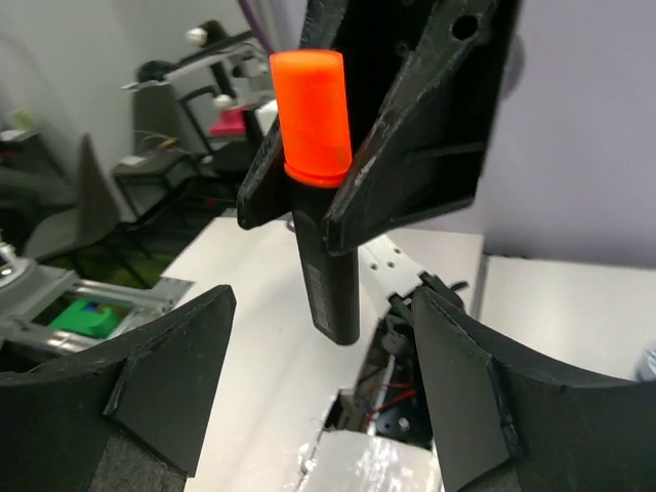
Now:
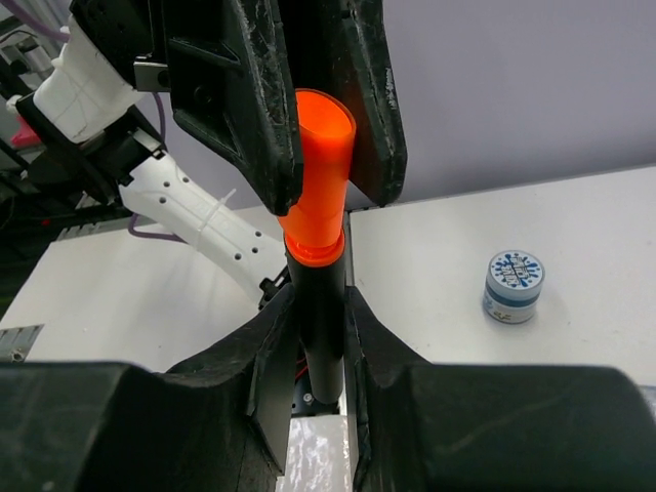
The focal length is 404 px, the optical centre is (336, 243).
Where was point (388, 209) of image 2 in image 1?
[531, 262]
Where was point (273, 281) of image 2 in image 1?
[402, 298]
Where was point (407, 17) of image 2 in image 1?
[605, 66]
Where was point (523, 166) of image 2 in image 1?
out of view
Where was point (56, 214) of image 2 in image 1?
[220, 198]
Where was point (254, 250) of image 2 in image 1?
[390, 264]
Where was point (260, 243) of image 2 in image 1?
[397, 260]
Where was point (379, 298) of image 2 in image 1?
hidden
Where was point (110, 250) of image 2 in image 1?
[260, 235]
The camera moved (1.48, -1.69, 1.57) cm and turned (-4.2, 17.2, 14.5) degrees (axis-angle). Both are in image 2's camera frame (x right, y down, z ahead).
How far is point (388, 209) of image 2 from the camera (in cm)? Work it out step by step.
Same point in image 1: (531, 262)
Lens distortion: small
Without the rotation = (531, 262) rotated by (4.2, -17.2, -14.5) degrees = (393, 201)
Shift in y = 201 − 209 = -8 px, too small to triangulate
Depth by eye ≈ 70.0 cm
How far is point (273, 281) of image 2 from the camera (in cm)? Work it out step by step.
Same point in image 1: (402, 298)
Lens distortion: small
Without the rotation = (402, 298) rotated by (4.2, -17.2, -14.5) degrees = (289, 265)
Shift in x = 289 − 273 = 16 px
Pixels from centre = 289 − 336 = -47 px
Depth = (focal length × move right − pixels from centre × move ahead) / shift = (404 × 1.48 − (-47) × 1.57) / 16 = (597.92 − (-73.79)) / 16 = 671.71 / 16 = 42.0 cm
